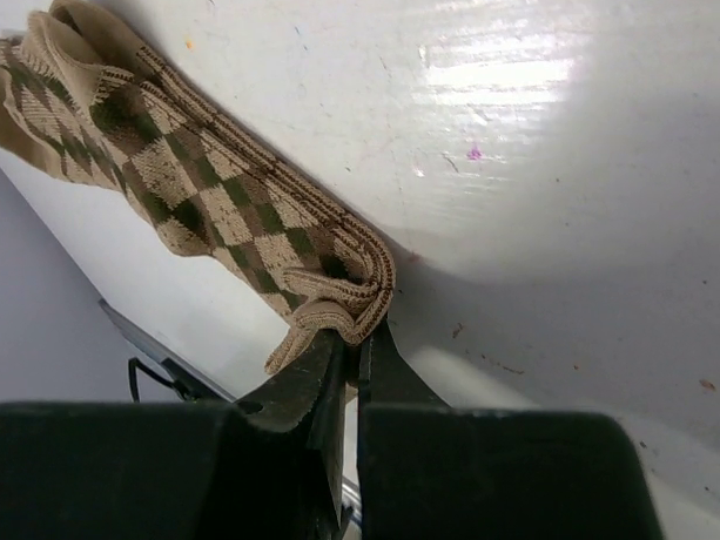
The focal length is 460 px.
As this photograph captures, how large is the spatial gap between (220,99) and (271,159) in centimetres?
2.6

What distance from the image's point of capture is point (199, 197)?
0.580 feet

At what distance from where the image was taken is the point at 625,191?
0.257ft

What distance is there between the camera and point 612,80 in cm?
6.9

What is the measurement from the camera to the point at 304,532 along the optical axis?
0.069 m

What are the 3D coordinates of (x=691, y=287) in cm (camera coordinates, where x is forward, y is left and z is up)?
(8.1, -6.0, -0.3)

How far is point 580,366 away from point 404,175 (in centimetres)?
6.4

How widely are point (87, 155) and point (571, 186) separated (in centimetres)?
22.0

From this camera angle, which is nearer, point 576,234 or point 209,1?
point 576,234

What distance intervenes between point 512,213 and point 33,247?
2.283ft

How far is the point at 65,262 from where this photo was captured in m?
0.649

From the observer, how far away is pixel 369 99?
0.343 feet

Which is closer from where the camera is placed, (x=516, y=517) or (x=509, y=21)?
(x=516, y=517)

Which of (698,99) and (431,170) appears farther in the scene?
(431,170)

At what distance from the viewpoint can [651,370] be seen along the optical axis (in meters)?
0.099

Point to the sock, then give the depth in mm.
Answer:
(189, 161), 161 mm

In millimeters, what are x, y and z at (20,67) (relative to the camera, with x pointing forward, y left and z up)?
(194, 141, 85)

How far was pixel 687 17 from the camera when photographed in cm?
5.9
